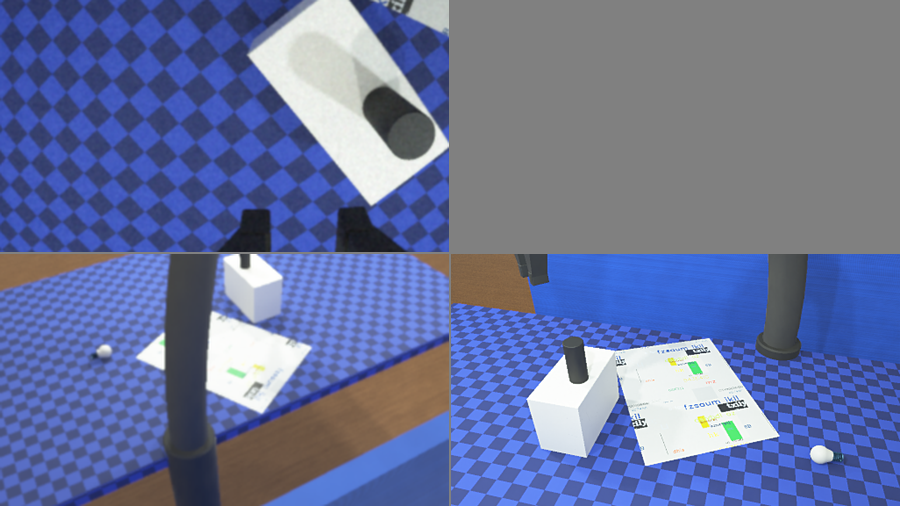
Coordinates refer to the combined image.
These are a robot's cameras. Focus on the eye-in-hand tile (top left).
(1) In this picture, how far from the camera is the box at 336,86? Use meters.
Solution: 0.244 m.
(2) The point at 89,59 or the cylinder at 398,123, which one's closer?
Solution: The cylinder at 398,123.
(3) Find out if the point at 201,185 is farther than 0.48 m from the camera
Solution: No.
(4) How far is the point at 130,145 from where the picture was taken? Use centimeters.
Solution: 37.5 cm.
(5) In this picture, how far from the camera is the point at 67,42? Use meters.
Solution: 0.352 m.
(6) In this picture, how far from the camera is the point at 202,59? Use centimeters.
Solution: 34.3 cm.
